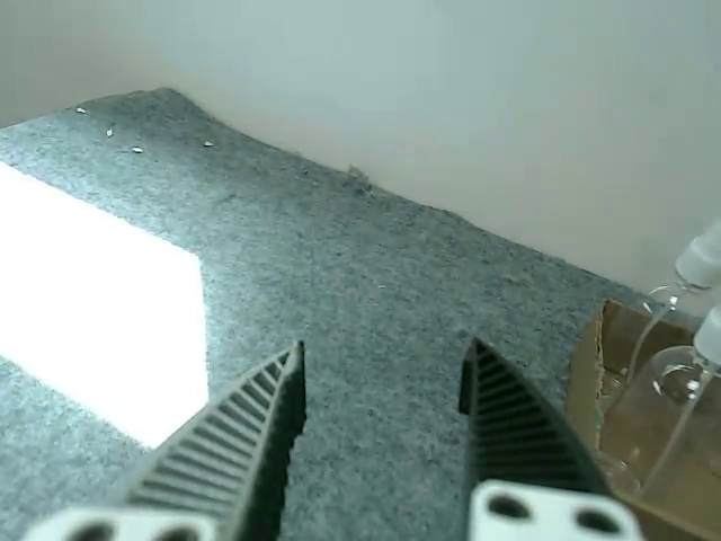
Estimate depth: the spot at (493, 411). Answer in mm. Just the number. 99
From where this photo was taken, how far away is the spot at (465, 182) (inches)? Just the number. 19.2
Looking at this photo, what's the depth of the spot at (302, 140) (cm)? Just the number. 54.0
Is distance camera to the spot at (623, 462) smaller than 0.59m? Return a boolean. True
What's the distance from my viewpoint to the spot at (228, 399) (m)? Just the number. 0.103
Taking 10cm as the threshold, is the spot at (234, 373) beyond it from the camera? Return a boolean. True
